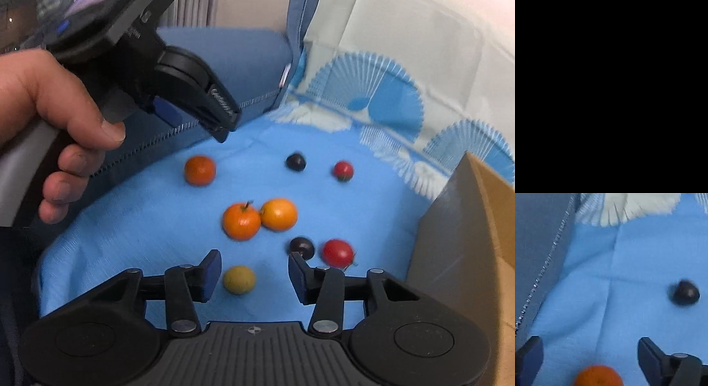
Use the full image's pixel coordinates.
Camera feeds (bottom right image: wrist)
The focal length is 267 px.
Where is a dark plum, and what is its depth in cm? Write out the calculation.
Position in the image: (686, 292)
Edge pixels: (681, 305), (692, 282)
Size in pixels = sqrt((692 - 681)^2 + (305 - 282)^2) = 25 px
Actual size: about 2.6 cm
Depth = focal length * actual size / size in pixels = 267 * 2.6 / 25 = 27.8 cm
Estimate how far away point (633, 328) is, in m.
0.252
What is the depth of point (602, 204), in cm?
41.5
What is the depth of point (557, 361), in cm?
22.3
